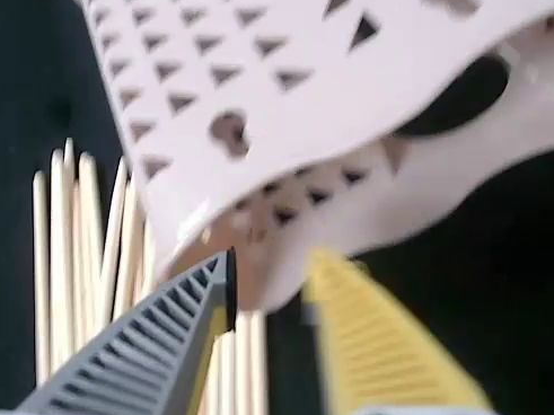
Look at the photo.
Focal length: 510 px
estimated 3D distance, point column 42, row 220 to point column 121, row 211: 5.0 centimetres
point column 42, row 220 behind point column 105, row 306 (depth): 3.4 centimetres
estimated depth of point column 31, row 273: 25.2 centimetres
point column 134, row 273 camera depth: 22.7 centimetres
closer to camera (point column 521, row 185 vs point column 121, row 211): point column 521, row 185
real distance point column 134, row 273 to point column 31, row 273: 6.3 centimetres
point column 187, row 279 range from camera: 11.7 centimetres
